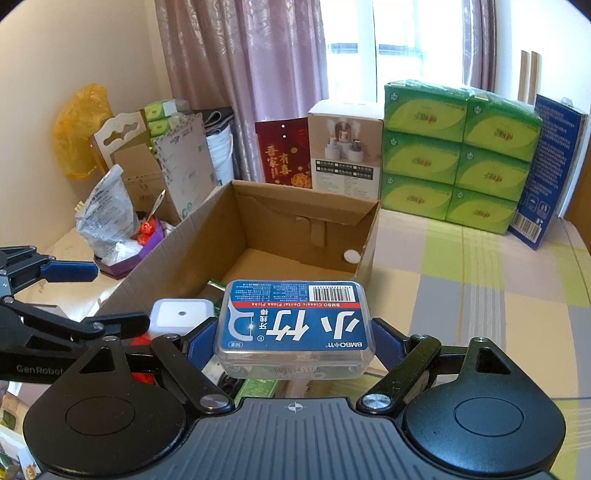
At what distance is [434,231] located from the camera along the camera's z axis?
0.448 m

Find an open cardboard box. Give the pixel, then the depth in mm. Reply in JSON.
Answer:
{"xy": [192, 236], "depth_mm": 331}

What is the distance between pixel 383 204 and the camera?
49.8 cm

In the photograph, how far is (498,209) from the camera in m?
0.392

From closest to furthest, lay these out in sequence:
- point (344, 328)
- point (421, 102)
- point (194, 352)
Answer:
point (194, 352)
point (344, 328)
point (421, 102)

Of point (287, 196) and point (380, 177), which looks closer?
point (287, 196)

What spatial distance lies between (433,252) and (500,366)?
15.18 inches

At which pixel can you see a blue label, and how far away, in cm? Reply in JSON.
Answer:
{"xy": [296, 325], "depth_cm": 12.6}

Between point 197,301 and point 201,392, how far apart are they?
22.0cm

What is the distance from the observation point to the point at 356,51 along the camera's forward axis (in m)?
1.161

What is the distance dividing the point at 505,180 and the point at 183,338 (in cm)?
49.6

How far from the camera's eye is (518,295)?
1.054ft

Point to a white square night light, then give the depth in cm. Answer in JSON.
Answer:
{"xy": [181, 318], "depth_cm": 24.6}

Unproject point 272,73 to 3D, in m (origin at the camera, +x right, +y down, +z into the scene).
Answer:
(-0.117, -0.958, 1.229)

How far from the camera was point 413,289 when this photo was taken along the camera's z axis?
364mm

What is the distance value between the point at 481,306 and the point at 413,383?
352mm

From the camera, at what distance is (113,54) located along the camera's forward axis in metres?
1.049

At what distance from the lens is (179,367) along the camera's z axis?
0.231 feet

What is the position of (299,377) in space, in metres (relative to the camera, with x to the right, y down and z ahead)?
(0.003, 0.060, 0.126)
